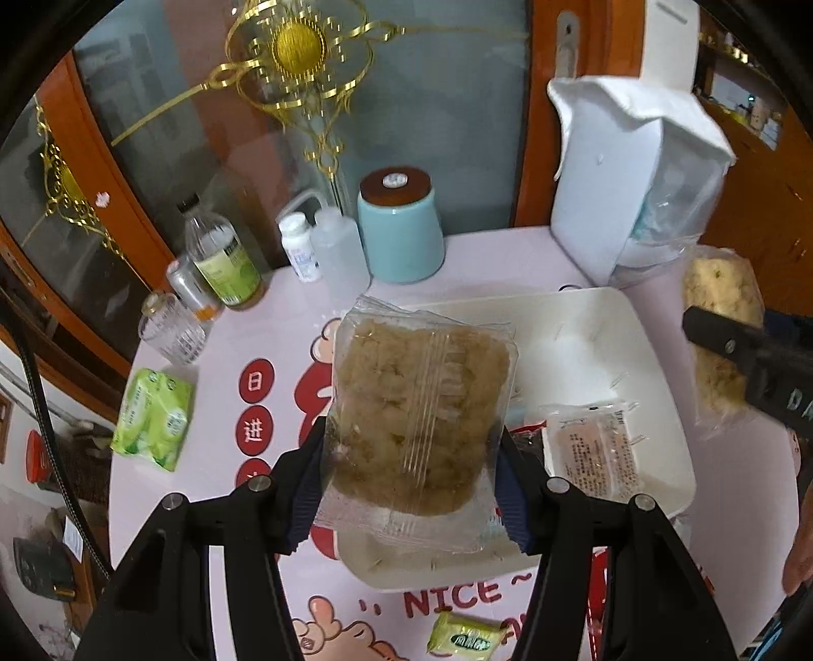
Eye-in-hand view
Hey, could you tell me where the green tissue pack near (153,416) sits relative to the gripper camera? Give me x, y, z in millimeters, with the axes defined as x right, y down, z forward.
(-336, 96, 313)

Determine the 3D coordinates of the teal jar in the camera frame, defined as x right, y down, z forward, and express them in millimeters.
(-5, -141, 349)

